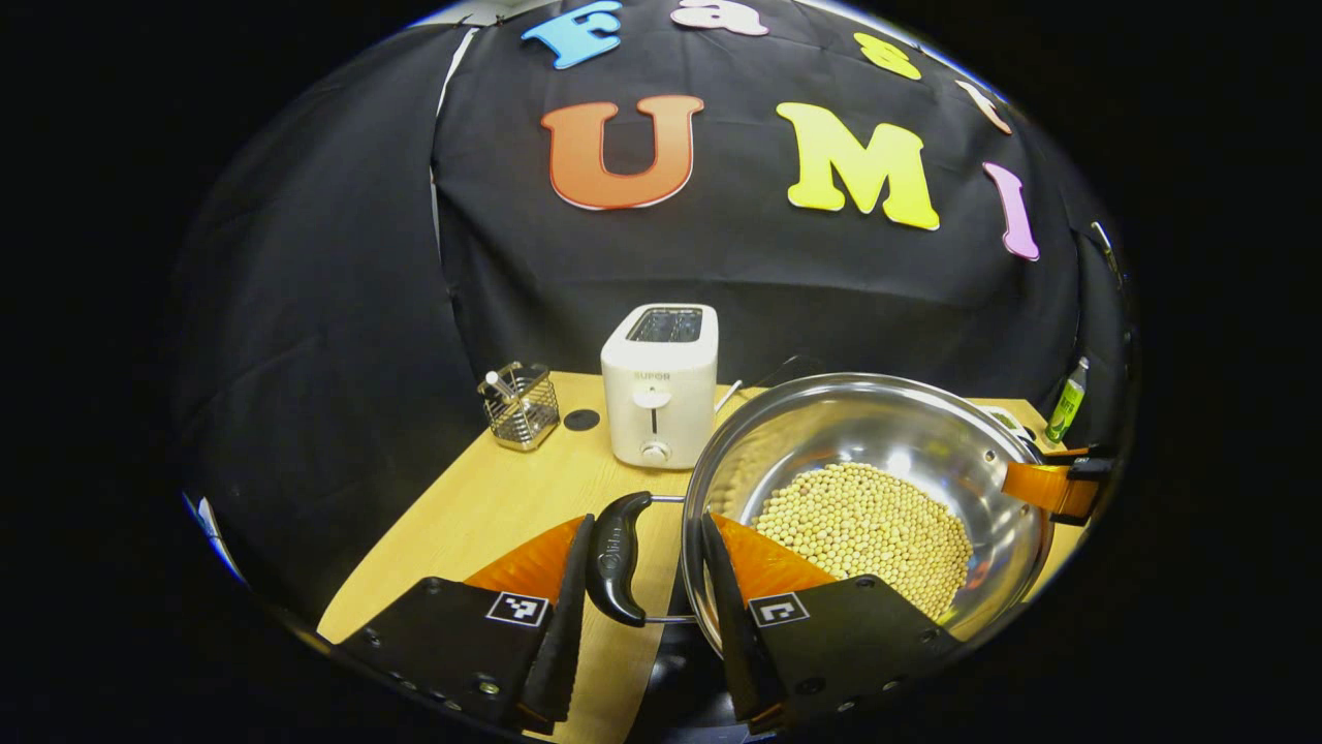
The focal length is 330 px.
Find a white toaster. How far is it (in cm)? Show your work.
Position in the image: (658, 352)
Edge pixels: (604, 385), (715, 385)
Size in pixels = 715 − 604 = 111 px
True size ≈ 10.6 cm
Distance = focal length × true size ÷ size in pixels = 330 × 10.6 ÷ 111 = 31.5 cm
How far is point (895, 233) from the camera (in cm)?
46.6
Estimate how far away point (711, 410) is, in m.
0.331
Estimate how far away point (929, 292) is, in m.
0.507
